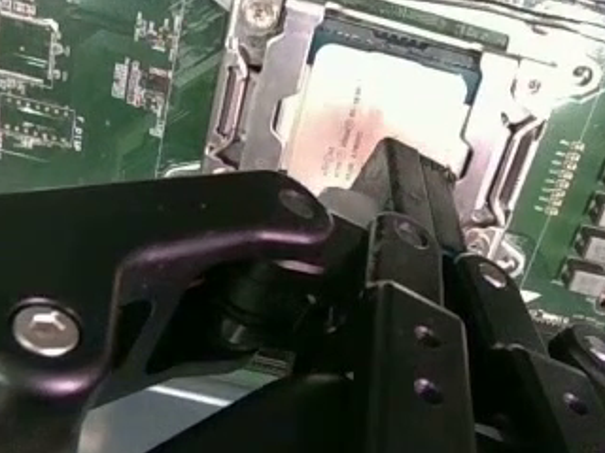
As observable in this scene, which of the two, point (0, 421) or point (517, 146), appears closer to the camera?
point (0, 421)

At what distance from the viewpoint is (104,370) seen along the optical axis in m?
0.074

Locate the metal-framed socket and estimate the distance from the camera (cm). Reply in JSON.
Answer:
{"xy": [246, 61], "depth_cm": 18.9}

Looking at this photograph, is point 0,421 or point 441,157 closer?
point 0,421

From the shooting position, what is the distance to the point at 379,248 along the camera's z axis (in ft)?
0.396

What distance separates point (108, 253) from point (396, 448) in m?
0.039

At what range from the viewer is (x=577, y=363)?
11.5 centimetres

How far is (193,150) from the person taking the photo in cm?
20.5

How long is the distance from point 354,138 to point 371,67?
19mm

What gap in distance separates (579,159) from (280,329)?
0.119 meters

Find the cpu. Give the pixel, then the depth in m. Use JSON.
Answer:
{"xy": [348, 114], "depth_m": 0.190}

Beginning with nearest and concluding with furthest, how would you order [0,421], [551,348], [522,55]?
[0,421] → [551,348] → [522,55]

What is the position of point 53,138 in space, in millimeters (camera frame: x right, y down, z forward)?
(-67, -24, 208)

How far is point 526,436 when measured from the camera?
92mm

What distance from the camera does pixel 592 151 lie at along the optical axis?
0.196 m

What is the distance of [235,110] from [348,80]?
0.030 metres

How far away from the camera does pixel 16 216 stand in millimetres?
85

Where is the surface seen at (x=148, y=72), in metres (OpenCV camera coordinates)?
(-0.040, -0.040, 0.198)

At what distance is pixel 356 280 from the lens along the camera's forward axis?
0.378 feet
